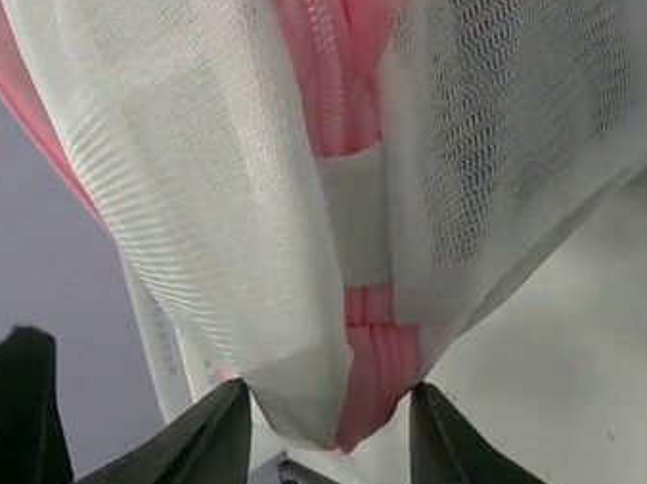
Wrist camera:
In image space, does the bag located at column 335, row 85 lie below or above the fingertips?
above

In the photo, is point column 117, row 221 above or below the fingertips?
above

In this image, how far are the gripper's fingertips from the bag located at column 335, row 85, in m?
roughly 0.064m

